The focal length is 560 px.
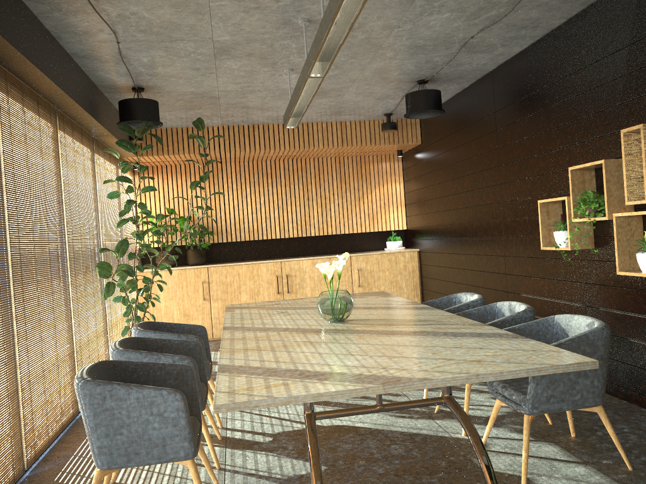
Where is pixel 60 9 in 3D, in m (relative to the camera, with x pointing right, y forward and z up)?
(-2.01, 4.29, 1.78)

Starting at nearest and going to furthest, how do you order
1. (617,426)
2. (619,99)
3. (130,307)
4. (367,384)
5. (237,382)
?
(367,384) < (237,382) < (617,426) < (619,99) < (130,307)

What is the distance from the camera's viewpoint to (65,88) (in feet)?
16.6

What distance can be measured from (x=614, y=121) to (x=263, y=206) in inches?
255

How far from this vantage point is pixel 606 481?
11.2 feet

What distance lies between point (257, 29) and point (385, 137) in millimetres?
4663

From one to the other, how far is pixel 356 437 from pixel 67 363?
9.34 ft

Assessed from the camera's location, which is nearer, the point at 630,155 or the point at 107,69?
the point at 630,155

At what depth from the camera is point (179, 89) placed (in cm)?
668

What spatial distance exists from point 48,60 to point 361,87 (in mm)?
3819

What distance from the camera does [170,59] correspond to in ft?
18.4

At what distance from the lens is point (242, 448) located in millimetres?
4387

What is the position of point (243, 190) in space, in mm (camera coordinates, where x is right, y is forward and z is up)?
(-1429, 10098, 939)

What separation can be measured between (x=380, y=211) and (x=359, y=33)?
5.47 metres

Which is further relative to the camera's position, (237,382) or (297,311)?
(297,311)

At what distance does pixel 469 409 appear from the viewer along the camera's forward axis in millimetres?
4936

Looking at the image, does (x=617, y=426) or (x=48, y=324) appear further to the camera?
(x=48, y=324)

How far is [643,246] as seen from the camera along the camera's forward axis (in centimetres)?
429

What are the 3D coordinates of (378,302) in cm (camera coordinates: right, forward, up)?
(55, 547, -60)

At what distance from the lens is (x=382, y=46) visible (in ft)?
18.6

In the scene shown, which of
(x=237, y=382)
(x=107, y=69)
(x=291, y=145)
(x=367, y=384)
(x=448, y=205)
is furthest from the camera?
(x=291, y=145)

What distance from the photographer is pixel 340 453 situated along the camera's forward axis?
13.6ft

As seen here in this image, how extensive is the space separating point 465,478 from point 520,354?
45.5 inches
